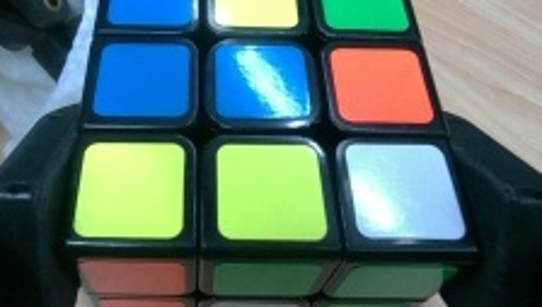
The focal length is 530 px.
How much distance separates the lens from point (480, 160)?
0.072 m

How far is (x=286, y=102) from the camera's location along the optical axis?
0.075 m

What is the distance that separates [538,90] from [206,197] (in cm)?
27.8

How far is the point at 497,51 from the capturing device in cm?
31.5

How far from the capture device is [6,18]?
11.4 centimetres

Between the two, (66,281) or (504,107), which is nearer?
(66,281)

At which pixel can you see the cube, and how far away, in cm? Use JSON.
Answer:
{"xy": [264, 119], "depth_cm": 7.3}

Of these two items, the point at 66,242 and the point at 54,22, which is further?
the point at 54,22

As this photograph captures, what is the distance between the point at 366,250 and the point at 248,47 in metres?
0.034

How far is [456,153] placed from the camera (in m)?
0.075

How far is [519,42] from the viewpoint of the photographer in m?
0.323

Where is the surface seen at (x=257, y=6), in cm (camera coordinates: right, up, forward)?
(-0.2, 2.4, 8.3)

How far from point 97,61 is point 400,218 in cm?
4.6

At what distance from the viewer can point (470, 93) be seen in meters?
0.289

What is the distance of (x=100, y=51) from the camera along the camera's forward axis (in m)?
0.074

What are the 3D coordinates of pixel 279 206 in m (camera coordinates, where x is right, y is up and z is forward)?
(0.001, -0.006, 0.065)

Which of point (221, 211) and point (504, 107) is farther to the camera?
point (504, 107)

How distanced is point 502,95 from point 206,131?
25.5cm
